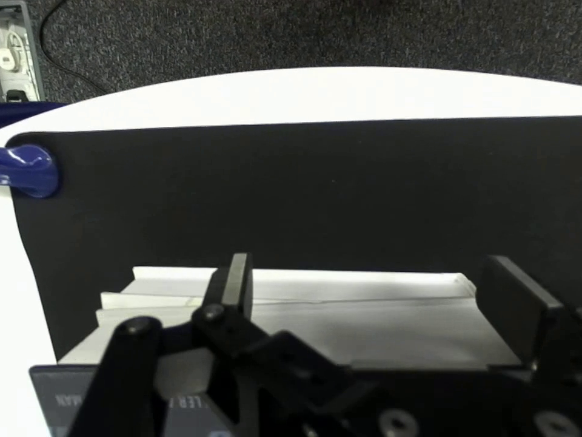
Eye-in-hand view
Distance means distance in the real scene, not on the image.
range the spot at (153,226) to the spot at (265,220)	7 cm
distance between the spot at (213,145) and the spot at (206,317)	12 cm
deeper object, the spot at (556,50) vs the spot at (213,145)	The spot at (556,50)
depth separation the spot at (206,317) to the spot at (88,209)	12 cm
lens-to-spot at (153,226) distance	23 cm
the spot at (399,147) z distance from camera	20 cm
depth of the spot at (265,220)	22 cm
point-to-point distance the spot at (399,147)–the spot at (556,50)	82 cm
